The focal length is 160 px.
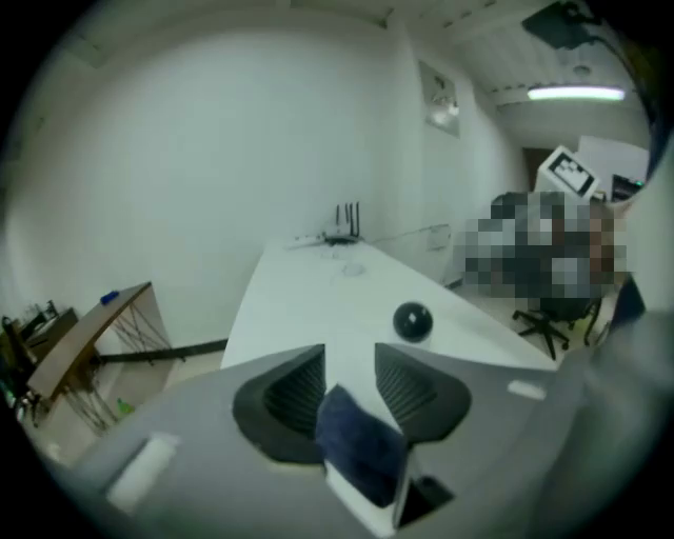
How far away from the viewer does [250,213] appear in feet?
2.690

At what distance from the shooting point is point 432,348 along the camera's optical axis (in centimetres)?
25.6

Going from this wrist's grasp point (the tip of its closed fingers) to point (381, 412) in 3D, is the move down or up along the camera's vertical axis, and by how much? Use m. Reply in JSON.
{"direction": "down", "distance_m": 0.147}

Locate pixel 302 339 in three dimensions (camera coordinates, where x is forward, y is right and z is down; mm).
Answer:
(306, -83, 149)

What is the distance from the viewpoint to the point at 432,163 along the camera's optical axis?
88.7cm

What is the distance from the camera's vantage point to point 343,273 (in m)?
0.563

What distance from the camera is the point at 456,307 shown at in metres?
0.342

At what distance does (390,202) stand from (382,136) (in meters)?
0.484

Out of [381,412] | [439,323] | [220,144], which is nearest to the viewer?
[381,412]

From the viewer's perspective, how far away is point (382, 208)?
3.671 feet

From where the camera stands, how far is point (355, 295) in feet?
1.438

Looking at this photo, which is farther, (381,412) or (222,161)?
(222,161)

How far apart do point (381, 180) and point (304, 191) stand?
0.548 m

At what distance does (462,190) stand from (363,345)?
58.60 inches

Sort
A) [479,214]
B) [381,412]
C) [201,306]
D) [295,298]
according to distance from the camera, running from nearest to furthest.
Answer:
[381,412], [295,298], [201,306], [479,214]

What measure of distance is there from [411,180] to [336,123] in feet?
2.024

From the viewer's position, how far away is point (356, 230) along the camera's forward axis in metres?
0.886

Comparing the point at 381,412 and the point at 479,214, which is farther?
the point at 479,214

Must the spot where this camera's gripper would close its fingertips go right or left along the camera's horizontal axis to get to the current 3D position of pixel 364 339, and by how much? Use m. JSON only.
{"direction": "right", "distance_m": 0.036}

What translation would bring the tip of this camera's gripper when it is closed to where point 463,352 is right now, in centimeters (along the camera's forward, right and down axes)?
(12.5, 21.9, 10.5)

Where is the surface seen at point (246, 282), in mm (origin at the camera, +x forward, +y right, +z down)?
(942, -627, 97)

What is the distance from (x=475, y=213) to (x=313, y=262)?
160.6 centimetres

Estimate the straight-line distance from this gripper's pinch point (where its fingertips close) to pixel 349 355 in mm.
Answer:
190

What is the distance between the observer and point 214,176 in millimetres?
661

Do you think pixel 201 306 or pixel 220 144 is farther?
pixel 201 306

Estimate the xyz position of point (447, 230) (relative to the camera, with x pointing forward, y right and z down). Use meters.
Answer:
(1.128, 0.837, -0.306)

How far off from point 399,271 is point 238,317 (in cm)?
52.4
